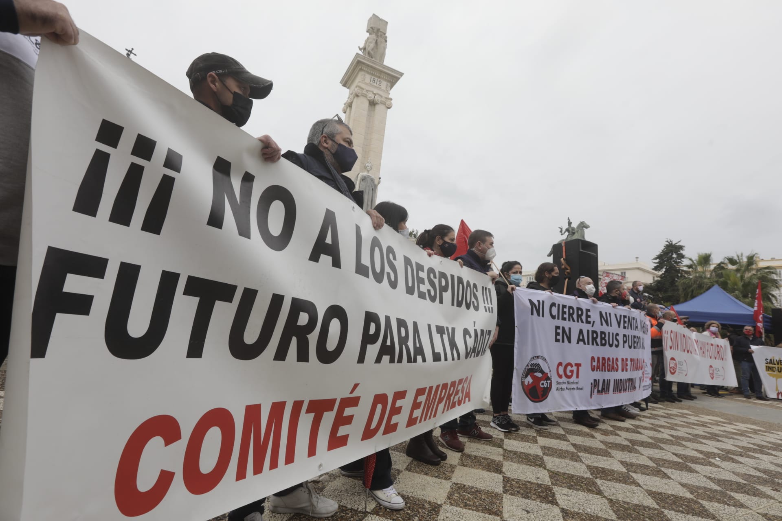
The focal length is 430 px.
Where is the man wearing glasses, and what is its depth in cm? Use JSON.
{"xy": [332, 159], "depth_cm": 203.7}
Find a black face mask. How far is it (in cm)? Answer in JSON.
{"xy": [237, 108], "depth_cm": 162.4}
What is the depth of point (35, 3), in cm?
102.4
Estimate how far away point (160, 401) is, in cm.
112.0
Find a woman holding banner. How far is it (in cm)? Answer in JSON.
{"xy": [381, 456], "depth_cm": 197.2}
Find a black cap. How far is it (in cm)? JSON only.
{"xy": [229, 70], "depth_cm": 158.3}
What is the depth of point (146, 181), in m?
1.14
